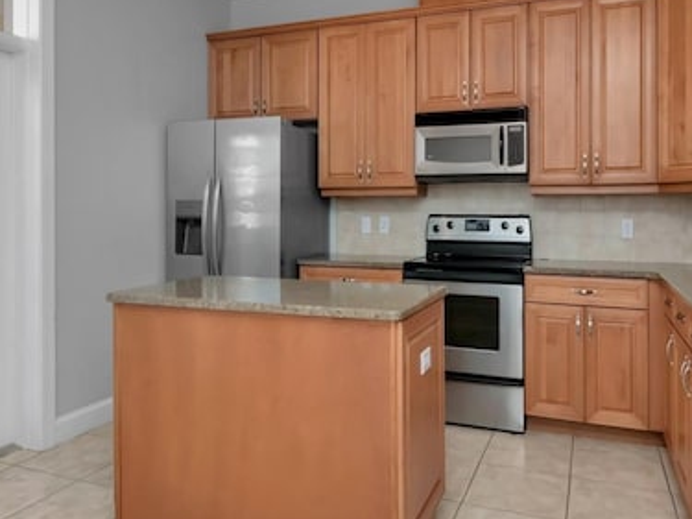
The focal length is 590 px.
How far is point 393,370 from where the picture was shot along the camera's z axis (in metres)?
1.83

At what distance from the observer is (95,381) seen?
3453 millimetres

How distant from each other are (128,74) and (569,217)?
288 cm

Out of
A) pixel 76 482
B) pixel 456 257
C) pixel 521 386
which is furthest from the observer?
pixel 456 257

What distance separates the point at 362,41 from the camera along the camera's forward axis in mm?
3784

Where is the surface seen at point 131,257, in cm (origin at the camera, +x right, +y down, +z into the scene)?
(-130, -2, 365)

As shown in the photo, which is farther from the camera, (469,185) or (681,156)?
(469,185)

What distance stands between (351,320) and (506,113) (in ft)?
7.07

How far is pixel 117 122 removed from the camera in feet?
11.4

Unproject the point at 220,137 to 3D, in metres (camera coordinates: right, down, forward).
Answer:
(-0.78, -0.77, 3.67)

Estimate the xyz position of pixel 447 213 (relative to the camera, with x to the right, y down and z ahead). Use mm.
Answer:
(698, -323, 3970)

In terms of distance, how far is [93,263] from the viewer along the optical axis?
338 centimetres

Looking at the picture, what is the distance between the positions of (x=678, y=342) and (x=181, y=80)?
3.34 metres

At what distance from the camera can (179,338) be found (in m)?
2.11

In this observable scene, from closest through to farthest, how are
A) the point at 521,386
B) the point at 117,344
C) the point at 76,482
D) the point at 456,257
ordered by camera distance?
the point at 117,344 → the point at 76,482 → the point at 521,386 → the point at 456,257

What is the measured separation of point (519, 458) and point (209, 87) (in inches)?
126

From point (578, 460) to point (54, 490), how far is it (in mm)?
2443

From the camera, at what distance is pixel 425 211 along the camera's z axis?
406cm

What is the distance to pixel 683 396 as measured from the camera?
2.32 metres

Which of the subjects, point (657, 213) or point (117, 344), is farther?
point (657, 213)

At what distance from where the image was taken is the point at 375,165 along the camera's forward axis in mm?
3832

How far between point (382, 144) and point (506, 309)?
4.35ft

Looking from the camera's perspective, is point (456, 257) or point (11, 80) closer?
point (11, 80)
